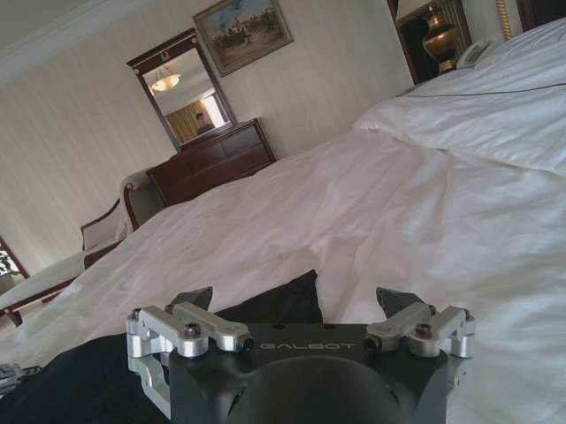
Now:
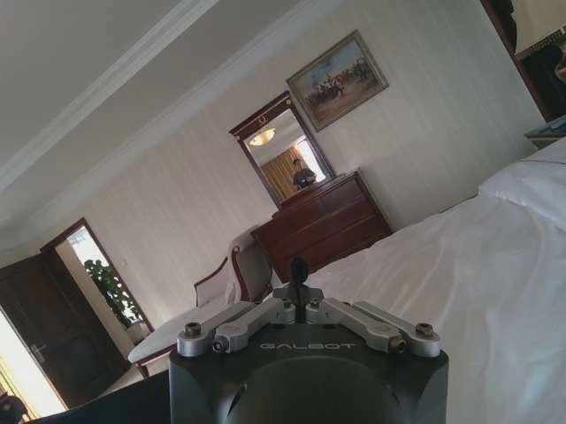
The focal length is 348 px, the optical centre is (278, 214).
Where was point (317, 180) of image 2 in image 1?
[218, 126]
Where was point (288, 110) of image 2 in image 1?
[193, 50]
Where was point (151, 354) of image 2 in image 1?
[25, 299]
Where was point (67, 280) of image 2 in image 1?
out of view
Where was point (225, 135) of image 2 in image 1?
[123, 66]
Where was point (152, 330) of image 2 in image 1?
[27, 277]
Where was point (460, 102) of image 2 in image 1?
[353, 67]
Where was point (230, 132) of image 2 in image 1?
[128, 63]
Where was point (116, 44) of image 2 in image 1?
out of view
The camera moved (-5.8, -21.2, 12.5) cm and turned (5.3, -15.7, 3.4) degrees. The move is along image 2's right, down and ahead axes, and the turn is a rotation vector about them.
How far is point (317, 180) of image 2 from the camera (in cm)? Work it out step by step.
Same point in image 1: (218, 126)
Lens distortion: small
Corrected for the turn = (218, 126) rotated by (-5.3, 15.7, -3.4) degrees = (310, 161)
Parallax in y = 161 - 180 = -19 px
Pixels from centre = 161 - 214 = -53 px
Depth = (focal length * move down - pixels from centre * move ahead) / parallax = (348 * (-21.2) - (-53) * 12.5) / (-19) = (-7377.6 - (-662.5)) / (-19) = -6715.1 / (-19) = 353.4 cm
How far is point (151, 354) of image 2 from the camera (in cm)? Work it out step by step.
Same point in image 1: (25, 299)
Lens distortion: small
Corrected for the turn = (25, 299) rotated by (-5.3, 15.7, -3.4) degrees = (150, 330)
Parallax in y = 330 - 354 = -24 px
Pixels from centre = 330 - 214 = 116 px
Depth = (focal length * move down - pixels from centre * move ahead) / parallax = (348 * (-21.2) - 116 * 12.5) / (-24) = (-7377.6 - 1450) / (-24) = -8827.6 / (-24) = 367.8 cm
